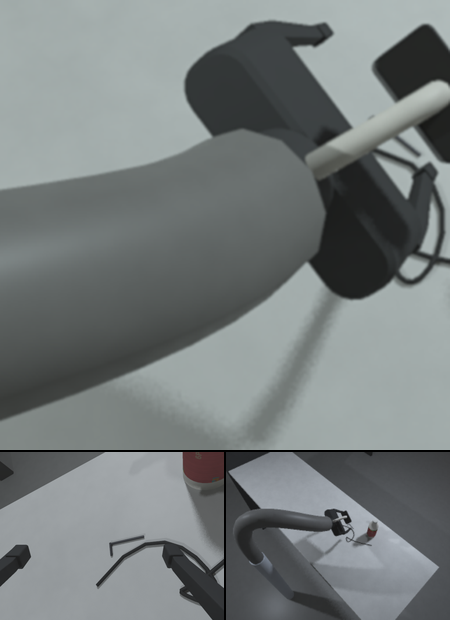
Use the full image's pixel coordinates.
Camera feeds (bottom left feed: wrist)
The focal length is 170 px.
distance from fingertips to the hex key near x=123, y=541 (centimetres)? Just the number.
10.1
